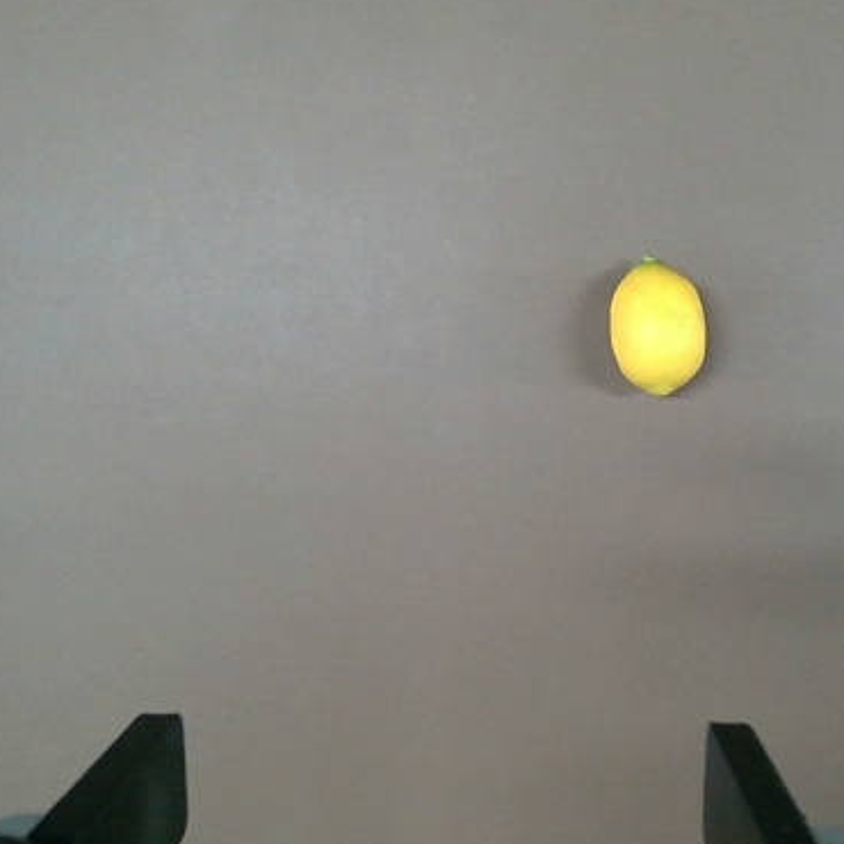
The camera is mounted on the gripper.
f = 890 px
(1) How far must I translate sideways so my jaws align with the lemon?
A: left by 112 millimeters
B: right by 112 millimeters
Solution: B
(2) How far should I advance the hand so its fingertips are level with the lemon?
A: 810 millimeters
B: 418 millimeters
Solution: B
